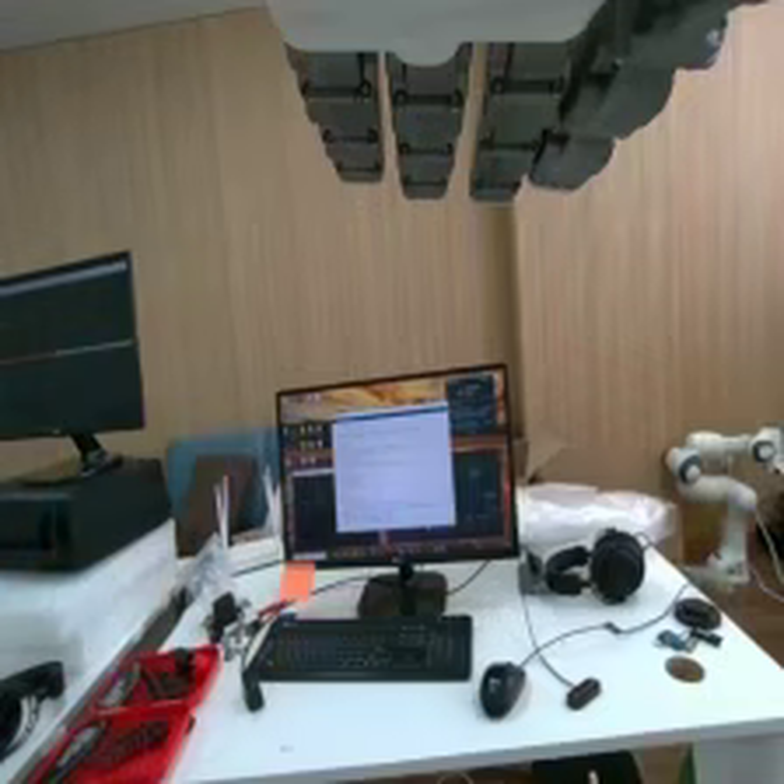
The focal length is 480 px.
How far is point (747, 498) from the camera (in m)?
2.262
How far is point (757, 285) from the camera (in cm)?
248.2
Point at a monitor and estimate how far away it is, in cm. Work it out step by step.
Position in the image: (407, 470)
Opposite edges: (285, 496), (512, 483)
Size in pixels = √((512 - 285)² + (496 - 483)²) = 227 px
Actual size ≈ 51.6 cm
Distance from the camera = focal length · actual size / size in pixels = 480 · 51.6 / 227 = 109.1 cm
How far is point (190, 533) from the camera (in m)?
2.250
